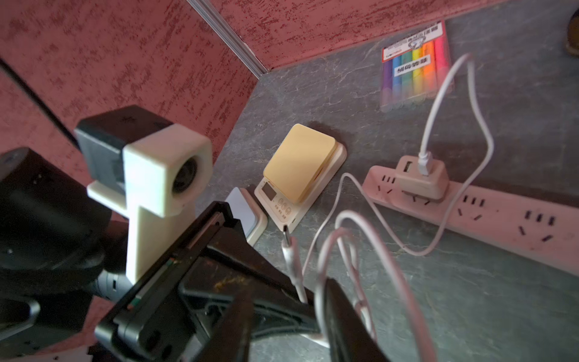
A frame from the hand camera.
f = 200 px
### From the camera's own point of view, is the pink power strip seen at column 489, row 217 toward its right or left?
right

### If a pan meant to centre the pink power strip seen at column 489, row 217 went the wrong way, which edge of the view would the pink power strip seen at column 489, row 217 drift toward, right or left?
right

